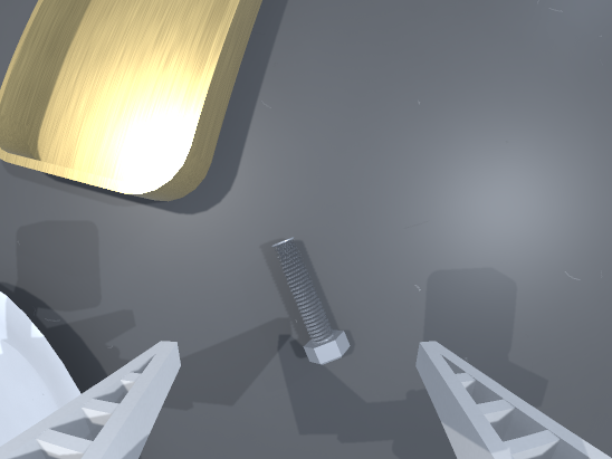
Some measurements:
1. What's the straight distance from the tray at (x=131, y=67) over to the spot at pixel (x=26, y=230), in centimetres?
About 10.3 centimetres.
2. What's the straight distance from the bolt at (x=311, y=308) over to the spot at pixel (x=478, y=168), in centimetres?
About 9.8 centimetres.
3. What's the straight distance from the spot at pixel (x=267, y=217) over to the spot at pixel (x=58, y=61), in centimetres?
About 14.7 centimetres.
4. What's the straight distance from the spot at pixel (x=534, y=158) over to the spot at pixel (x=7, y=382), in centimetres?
About 31.4 centimetres.
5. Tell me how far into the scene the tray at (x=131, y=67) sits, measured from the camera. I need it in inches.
About 6.0 inches.
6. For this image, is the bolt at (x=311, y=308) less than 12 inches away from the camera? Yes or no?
Yes.
